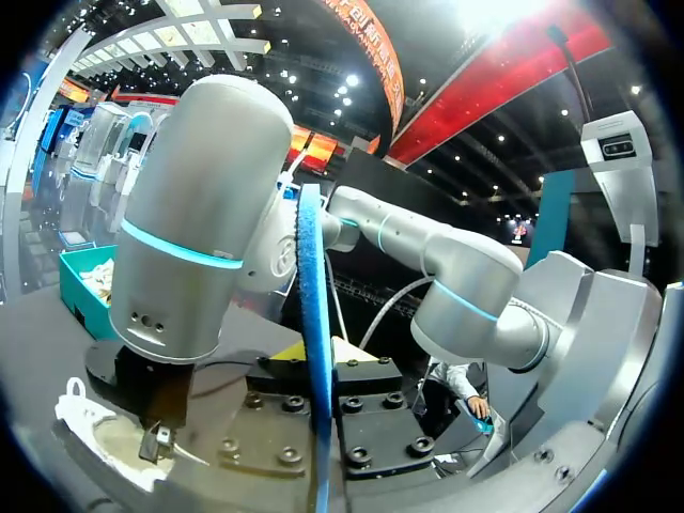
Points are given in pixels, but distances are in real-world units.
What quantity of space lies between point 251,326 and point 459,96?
4.232 m

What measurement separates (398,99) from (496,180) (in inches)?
139.54

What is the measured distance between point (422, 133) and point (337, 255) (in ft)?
11.784

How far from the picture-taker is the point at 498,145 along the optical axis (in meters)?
3.747

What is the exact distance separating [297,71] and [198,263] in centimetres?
582.4

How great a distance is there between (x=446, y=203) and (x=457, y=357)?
8.087 feet

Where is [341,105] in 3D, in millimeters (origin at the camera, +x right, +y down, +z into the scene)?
(179, -3767, 4761)

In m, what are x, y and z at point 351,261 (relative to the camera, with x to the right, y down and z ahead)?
(0.178, 0.058, 2.401)

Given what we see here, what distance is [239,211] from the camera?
0.389 ft

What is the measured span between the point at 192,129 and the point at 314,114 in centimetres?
669.0

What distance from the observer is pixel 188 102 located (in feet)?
0.281

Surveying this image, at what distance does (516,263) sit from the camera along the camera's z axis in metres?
0.227

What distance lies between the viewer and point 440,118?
3364 millimetres

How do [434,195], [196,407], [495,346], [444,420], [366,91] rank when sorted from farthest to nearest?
[366,91] > [434,195] > [444,420] > [196,407] > [495,346]

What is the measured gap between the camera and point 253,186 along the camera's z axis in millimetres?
119

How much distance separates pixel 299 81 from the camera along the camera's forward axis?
4.308 metres

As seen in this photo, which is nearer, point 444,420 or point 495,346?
point 495,346

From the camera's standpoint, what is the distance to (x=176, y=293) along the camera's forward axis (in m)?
0.102

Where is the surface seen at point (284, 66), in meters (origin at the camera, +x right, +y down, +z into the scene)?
(-1.169, -4.468, 3.860)

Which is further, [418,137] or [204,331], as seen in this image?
[418,137]

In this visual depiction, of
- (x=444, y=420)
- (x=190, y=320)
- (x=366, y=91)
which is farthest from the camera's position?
(x=366, y=91)

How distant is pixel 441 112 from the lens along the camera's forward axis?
3232mm

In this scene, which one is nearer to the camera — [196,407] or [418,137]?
[196,407]
